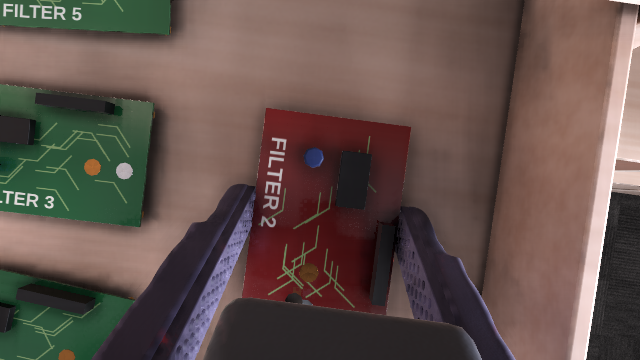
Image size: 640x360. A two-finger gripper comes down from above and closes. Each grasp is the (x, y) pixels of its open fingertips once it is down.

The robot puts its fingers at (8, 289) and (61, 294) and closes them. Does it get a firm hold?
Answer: No

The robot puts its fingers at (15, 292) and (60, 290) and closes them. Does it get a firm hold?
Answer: No

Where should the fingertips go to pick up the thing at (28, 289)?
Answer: [[53, 326], [67, 267]]

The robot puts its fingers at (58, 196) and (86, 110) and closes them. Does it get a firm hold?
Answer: No

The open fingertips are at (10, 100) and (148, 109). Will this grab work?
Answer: Yes

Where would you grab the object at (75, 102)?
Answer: [[77, 135], [80, 75]]

